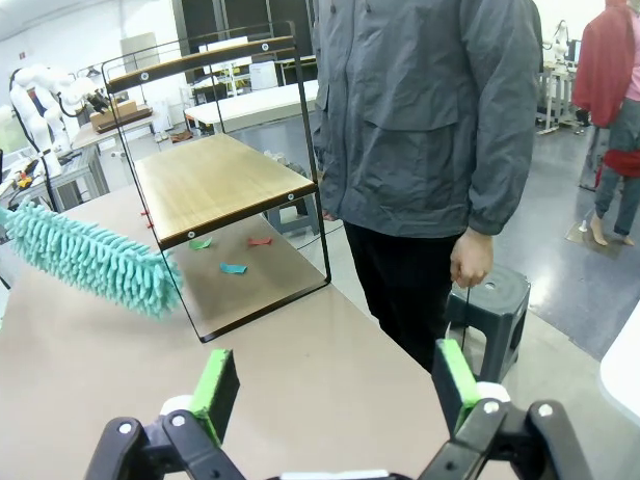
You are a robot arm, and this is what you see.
Point 511,275 or point 339,198: which one is farther away from the camera?
a: point 339,198 b: point 511,275
=> b
Am I right that point 131,228 is closer to the camera than point 78,35, or not?
a: No b: Yes
=> b
Who's closer to the camera, point 115,150 or point 570,177?
a: point 570,177 b: point 115,150
=> a
Estimate the true distance between point 339,198 and point 89,51.
a: 5.84m b: 12.74m
=> a
What depth would a depth sensor at the camera report for point 89,51?
a: 16.13m b: 2.33m c: 4.44m d: 8.46m
=> c
need distance point 115,150 to point 570,177
a: 4.84m b: 9.01m c: 31.17m d: 16.76m
=> a
